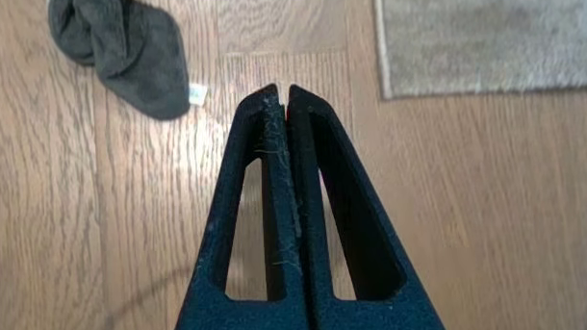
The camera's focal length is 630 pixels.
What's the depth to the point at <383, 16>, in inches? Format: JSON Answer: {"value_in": 24.5}
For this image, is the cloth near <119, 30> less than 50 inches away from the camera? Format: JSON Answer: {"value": true}
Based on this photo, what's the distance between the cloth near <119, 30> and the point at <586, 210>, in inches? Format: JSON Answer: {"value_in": 18.8}
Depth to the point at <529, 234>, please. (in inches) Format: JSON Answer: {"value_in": 25.3}
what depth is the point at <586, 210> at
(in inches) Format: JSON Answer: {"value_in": 25.4}
